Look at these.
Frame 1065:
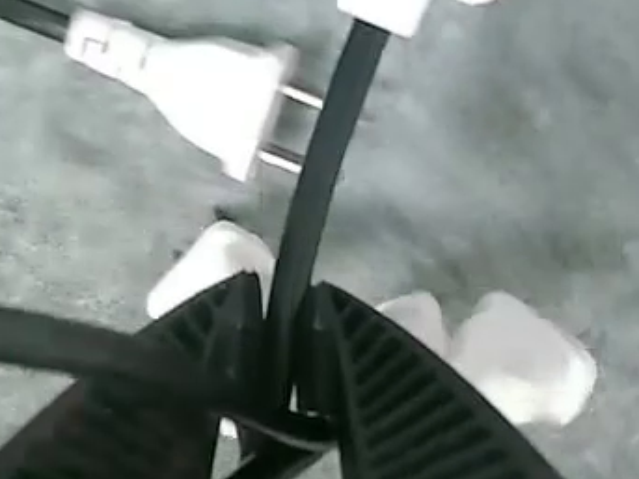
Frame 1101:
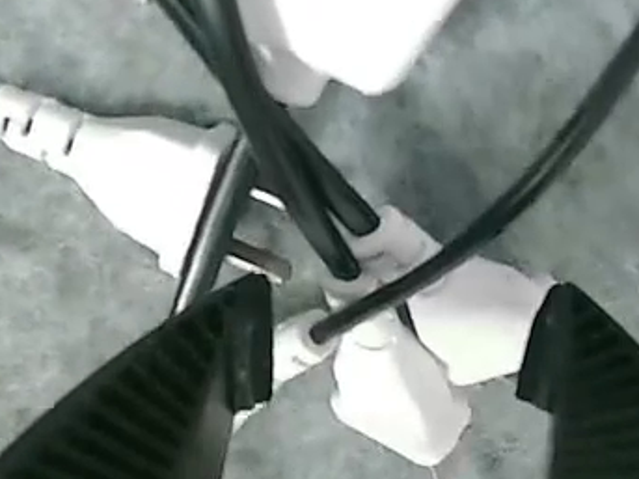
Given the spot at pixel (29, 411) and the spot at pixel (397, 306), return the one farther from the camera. The spot at pixel (29, 411).
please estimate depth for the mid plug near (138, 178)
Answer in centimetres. ~13.1 centimetres.
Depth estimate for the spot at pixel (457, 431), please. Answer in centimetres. ~15.9 centimetres.
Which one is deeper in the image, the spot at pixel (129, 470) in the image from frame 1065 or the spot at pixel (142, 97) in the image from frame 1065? The spot at pixel (142, 97) in the image from frame 1065.
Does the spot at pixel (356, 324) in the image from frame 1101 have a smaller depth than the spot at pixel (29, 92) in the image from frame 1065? Yes.
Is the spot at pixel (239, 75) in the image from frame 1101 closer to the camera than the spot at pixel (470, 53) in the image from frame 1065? Yes.
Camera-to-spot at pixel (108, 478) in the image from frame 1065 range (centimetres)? ~9.2 centimetres.
